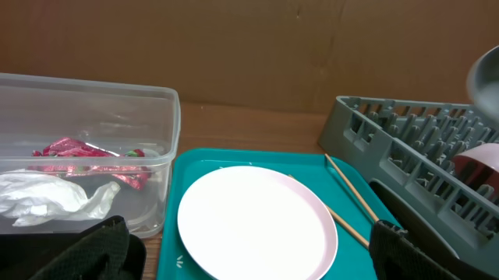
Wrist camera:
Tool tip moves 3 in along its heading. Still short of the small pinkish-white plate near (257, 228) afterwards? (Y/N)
Y
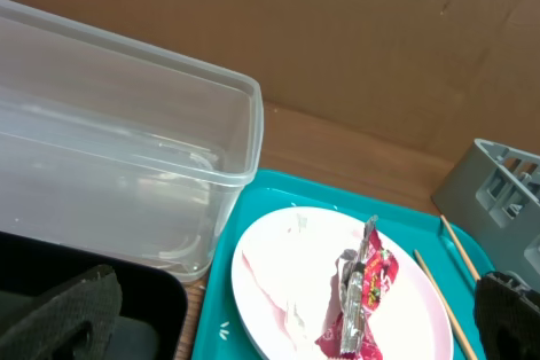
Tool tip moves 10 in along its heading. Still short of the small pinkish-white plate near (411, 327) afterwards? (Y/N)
N
